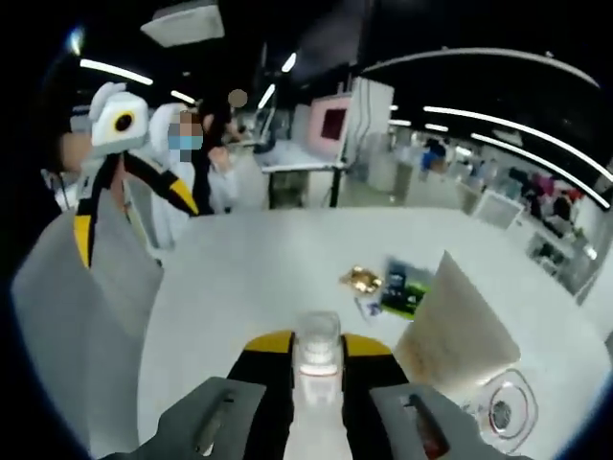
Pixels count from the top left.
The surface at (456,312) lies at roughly 66 mm from the camera.
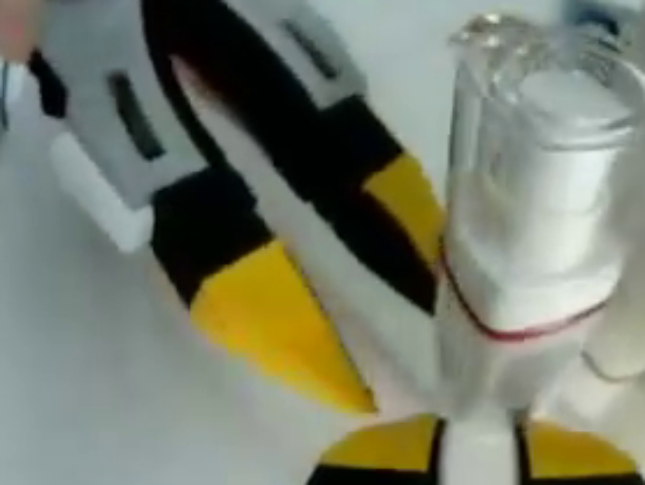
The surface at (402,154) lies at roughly 134 mm from the camera.
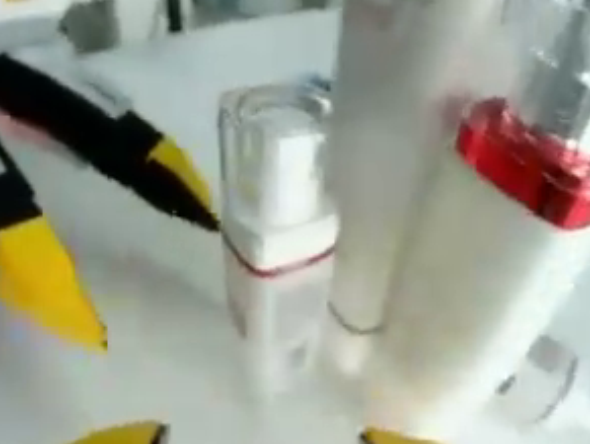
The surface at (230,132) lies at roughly 105 mm from the camera.
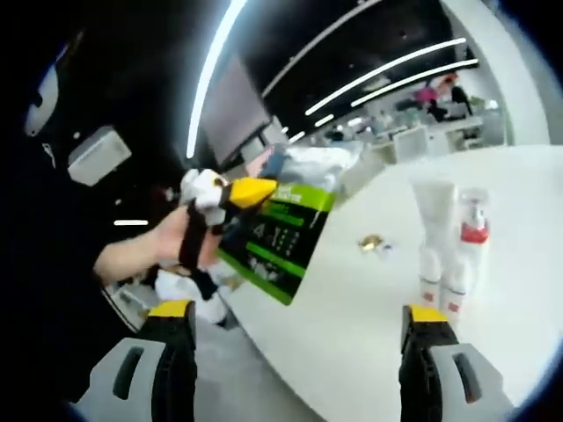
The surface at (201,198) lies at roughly 198 mm from the camera.
